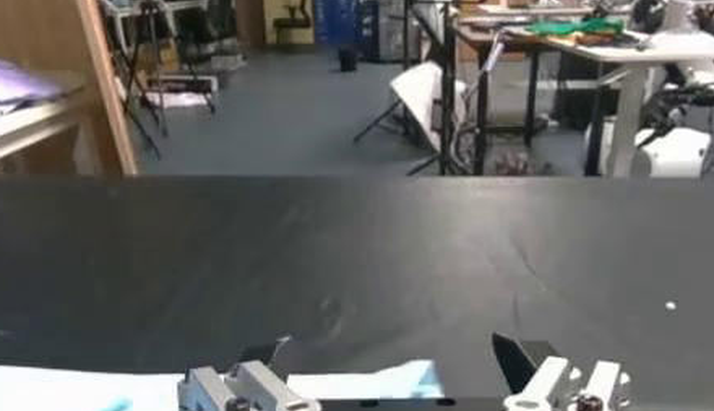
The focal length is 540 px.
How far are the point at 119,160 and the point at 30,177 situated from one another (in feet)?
1.524

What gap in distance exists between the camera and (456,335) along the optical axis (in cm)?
34.6

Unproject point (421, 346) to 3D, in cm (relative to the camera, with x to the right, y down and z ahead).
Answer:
(4.1, 8.9, 33.7)

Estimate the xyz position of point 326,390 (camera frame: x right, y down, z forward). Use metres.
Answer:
(-0.017, 0.104, 0.301)

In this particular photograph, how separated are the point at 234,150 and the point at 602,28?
2.283 m

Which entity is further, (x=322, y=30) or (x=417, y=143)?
(x=322, y=30)

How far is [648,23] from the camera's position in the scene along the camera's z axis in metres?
2.296

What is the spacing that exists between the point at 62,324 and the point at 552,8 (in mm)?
3172

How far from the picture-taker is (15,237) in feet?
1.677

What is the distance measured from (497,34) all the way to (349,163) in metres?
1.208

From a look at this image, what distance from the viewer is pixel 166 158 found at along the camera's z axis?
10.702 ft

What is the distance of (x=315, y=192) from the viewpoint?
587mm

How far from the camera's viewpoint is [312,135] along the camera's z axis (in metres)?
3.583

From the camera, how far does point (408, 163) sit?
2993 mm

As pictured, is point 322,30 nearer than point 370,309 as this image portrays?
No

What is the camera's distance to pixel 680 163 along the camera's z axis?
2.454 metres

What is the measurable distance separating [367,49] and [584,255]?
610.3 centimetres

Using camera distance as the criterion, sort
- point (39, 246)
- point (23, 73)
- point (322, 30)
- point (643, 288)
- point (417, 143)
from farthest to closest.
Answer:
point (322, 30) → point (417, 143) → point (23, 73) → point (39, 246) → point (643, 288)

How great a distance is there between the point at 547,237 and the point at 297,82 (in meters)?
4.993

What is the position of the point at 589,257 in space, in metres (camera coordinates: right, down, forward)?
(0.189, 0.042, 0.429)

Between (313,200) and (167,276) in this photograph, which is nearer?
(167,276)

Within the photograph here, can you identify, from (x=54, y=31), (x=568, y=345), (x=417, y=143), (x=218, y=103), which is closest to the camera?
(x=568, y=345)

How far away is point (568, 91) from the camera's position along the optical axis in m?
3.619
